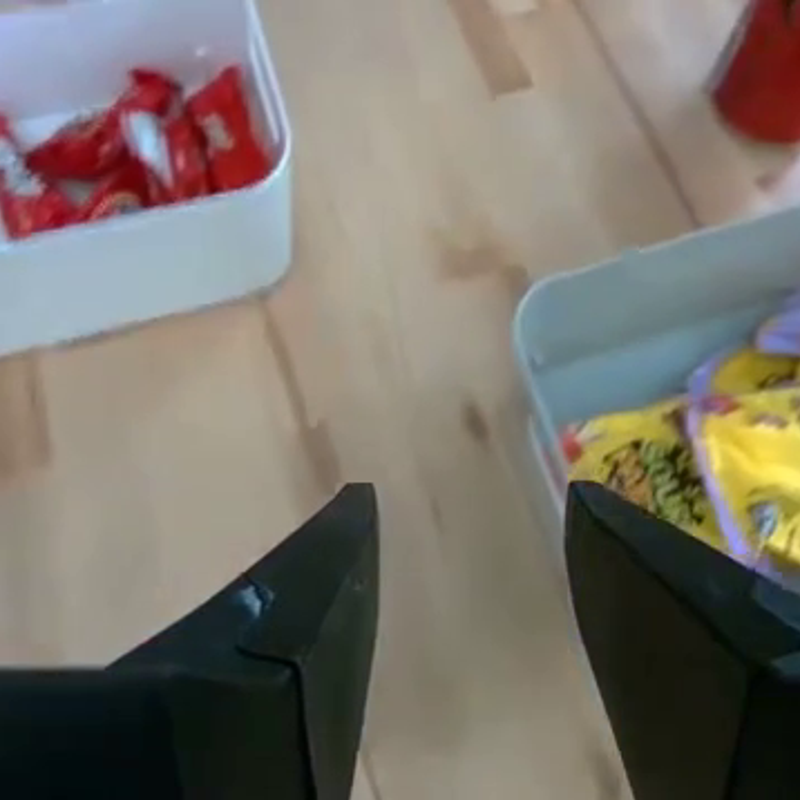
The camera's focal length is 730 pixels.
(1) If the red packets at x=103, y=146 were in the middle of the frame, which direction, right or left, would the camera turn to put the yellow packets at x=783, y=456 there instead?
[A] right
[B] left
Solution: [A]
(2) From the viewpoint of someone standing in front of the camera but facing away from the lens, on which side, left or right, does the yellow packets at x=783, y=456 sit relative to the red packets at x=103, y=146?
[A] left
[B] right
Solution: [B]
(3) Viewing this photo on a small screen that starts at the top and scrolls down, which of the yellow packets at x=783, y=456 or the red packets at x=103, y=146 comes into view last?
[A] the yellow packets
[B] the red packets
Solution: [A]
